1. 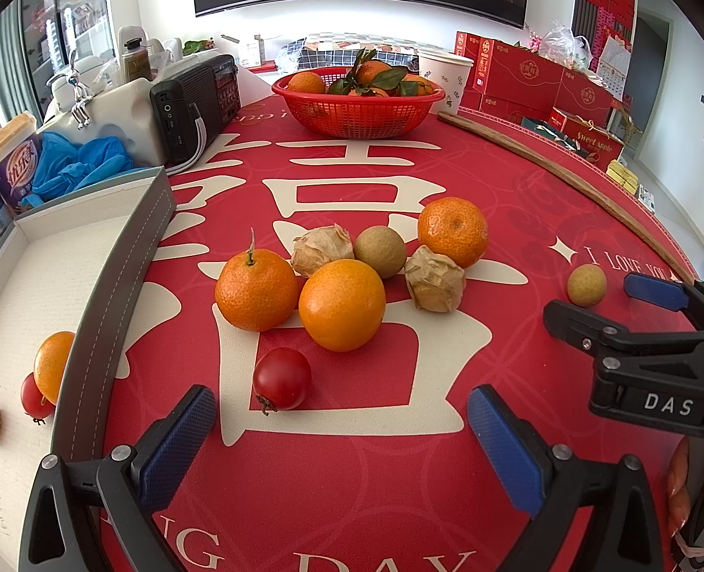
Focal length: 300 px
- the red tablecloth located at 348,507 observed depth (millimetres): 84
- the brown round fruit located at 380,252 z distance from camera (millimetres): 132
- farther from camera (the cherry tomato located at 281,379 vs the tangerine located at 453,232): tangerine
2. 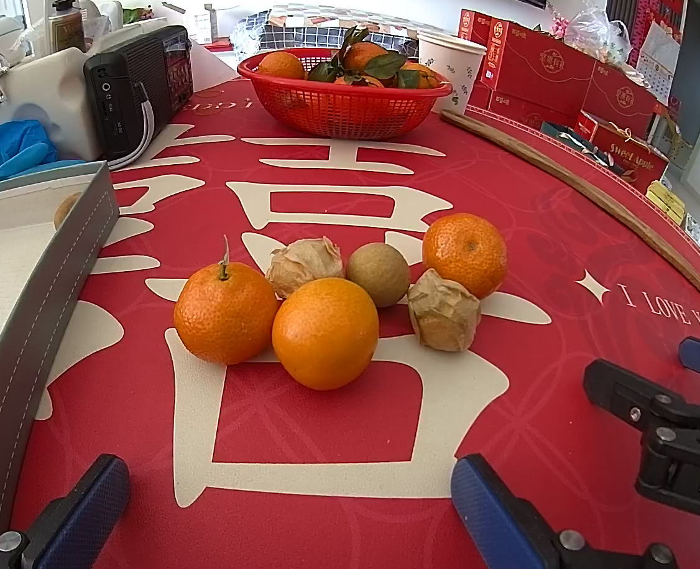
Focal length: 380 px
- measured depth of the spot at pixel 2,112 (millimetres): 176
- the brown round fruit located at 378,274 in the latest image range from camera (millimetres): 140
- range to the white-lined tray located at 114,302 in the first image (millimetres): 112
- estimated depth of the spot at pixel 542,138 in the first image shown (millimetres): 336
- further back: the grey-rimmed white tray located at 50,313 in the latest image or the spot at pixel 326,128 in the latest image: spot at pixel 326,128 in the latest image
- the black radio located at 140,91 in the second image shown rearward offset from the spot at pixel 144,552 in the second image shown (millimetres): 126
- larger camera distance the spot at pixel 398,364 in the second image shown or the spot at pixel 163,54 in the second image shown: spot at pixel 163,54 in the second image shown
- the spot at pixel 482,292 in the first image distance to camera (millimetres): 147
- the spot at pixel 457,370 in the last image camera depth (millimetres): 140
